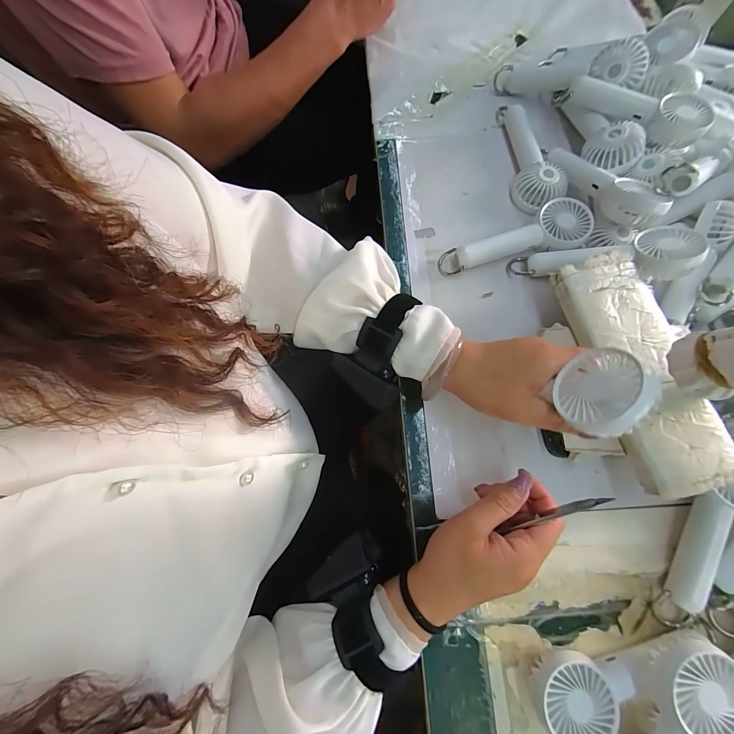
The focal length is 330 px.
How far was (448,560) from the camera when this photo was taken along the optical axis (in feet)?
0.784

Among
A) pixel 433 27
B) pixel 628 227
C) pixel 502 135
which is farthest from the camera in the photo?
pixel 433 27

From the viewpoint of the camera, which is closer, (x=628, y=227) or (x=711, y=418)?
(x=711, y=418)

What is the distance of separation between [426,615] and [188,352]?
0.238 metres

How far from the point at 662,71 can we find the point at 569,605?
574mm

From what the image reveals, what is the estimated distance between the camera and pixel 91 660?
14.7 centimetres

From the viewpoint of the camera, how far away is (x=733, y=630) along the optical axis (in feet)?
0.885

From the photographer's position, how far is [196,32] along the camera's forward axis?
0.525m

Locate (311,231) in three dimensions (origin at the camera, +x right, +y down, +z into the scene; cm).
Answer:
(-4.9, -11.9, 28.8)

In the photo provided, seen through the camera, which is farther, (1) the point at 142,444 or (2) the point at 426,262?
(2) the point at 426,262

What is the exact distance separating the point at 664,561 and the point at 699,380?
0.585ft

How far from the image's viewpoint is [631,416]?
0.642 ft

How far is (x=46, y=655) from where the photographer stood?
13.7 centimetres

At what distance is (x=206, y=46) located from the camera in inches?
21.11

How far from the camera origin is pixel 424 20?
1.558 feet

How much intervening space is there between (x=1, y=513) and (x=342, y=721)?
24.6cm

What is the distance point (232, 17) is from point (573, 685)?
95.9cm

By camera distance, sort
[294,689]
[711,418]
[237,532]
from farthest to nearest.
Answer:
[711,418]
[294,689]
[237,532]

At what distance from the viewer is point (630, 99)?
0.362m

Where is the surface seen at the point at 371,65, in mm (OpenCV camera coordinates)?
(6, -417, 453)

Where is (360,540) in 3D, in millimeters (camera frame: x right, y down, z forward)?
(-5, 149, 282)

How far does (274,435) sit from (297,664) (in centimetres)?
17.7

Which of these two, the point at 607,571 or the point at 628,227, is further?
the point at 628,227
